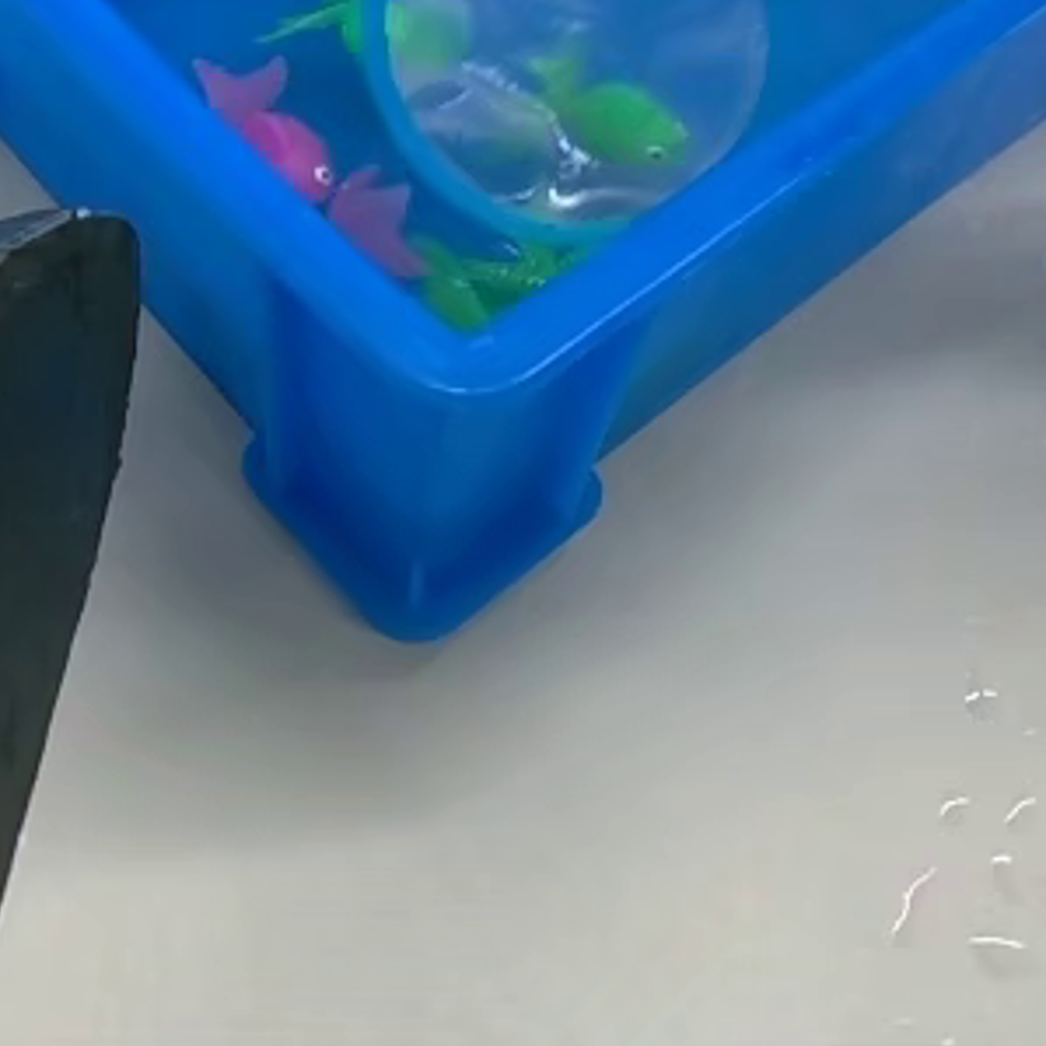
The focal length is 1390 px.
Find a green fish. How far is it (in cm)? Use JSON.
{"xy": [624, 124], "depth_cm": 25.6}
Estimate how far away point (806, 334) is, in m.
0.266
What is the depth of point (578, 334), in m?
0.172
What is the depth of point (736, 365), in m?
0.261
